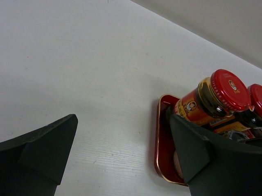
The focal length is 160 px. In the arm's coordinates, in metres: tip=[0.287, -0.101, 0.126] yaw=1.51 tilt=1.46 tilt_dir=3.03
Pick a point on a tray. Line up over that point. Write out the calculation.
Tray: at (159, 143)
Going straight down, the gripper lands at: (92, 149)
Error right in the image ≈ 0.117 m
Error up in the image ≈ 0.021 m
Image right, in the arm's axes = (cos(yaw), sin(yaw)) = (cos(1.51), sin(1.51)) = (0.061, 0.998)
Image up, in the arm's axes = (-sin(yaw), cos(yaw)) = (-0.998, 0.061)
Move = error right · image right + error up · image up = 0.117 · (0.061, 0.998) + 0.021 · (-0.998, 0.061) = (-0.014, 0.118) m
Goal = tip + move = (0.287, -0.101) + (-0.014, 0.118) = (0.273, 0.017) m
Distance to move = √((-0.014)² + 0.118²) = 0.119 m
Lined up already (within 0.02 m)? 0.119 ≥ 0.02, so no
